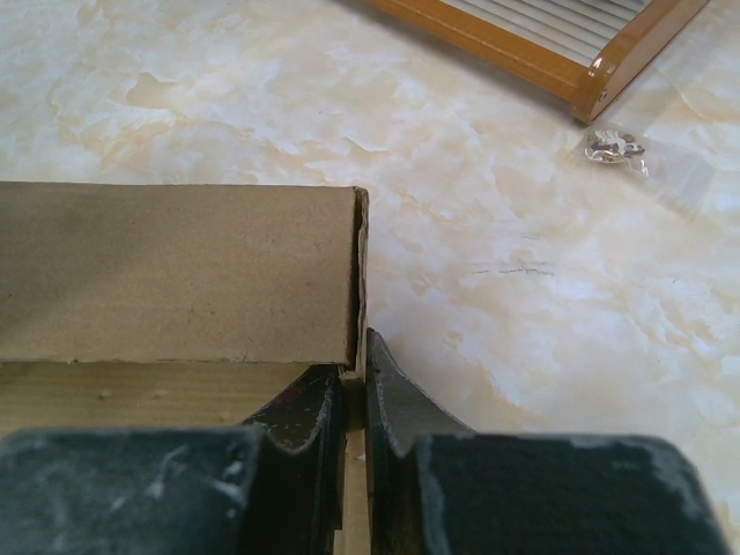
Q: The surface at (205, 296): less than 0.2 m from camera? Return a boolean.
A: True
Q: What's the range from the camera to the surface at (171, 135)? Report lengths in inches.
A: Approximately 10.3 in.
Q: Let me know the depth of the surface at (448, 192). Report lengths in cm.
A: Approximately 22.7 cm.
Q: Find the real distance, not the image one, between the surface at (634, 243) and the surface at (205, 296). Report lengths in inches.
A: Approximately 7.4 in.
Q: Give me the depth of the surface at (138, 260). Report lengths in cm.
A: Approximately 11.5 cm.
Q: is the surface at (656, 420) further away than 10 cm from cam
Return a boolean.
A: True
